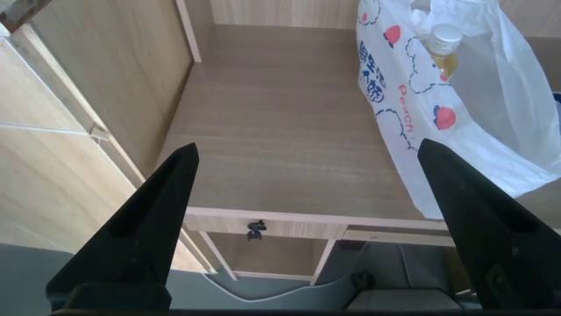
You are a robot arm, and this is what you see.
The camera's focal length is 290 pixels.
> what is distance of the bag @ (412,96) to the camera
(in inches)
13.8 inches
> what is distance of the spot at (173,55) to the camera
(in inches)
20.2 inches
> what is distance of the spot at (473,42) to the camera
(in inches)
16.7 inches
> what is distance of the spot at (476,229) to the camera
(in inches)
3.6 inches
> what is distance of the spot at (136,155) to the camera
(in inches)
17.3 inches
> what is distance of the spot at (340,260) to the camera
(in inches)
40.8 inches
